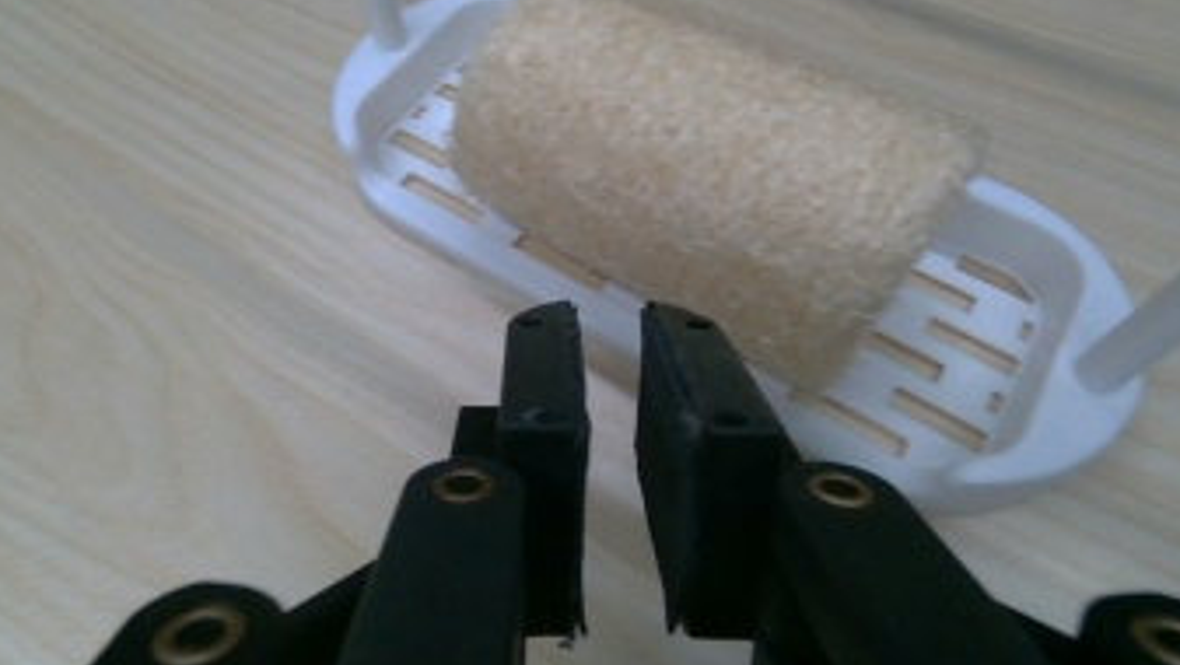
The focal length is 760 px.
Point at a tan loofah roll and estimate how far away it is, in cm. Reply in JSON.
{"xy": [747, 183], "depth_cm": 11.2}
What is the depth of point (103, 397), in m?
0.153
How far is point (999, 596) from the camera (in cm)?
12.5
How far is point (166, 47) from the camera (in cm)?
20.6
